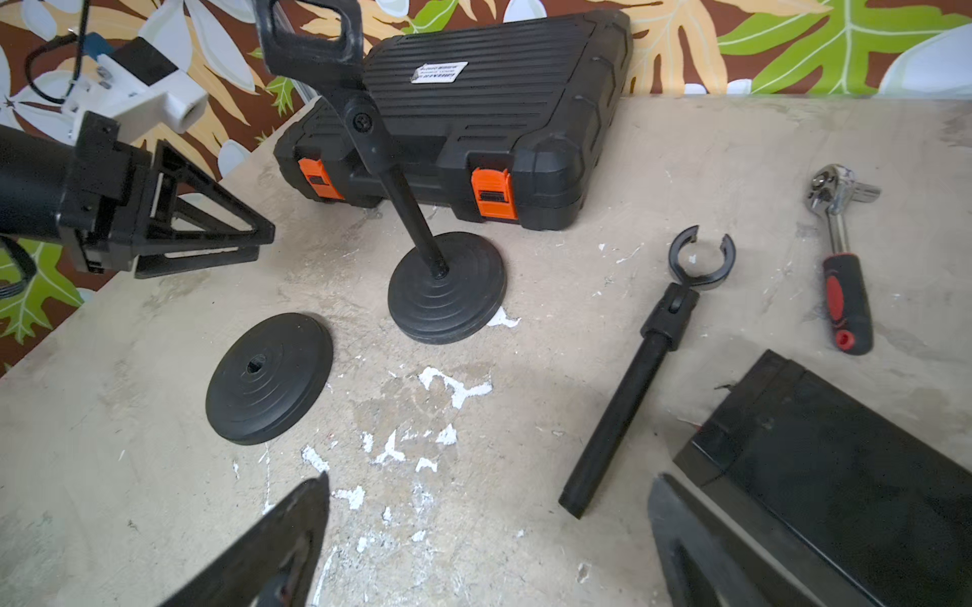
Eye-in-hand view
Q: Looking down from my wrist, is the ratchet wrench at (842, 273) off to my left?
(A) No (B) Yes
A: A
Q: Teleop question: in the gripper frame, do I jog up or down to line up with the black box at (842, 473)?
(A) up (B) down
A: B
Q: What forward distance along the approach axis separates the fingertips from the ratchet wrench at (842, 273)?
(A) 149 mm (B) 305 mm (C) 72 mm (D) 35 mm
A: A
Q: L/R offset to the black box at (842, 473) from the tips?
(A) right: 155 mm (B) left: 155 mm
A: A
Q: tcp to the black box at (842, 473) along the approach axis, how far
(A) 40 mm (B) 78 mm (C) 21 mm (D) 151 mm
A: A
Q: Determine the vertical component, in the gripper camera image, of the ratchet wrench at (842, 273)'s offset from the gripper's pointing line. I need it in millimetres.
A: Up: 4 mm.
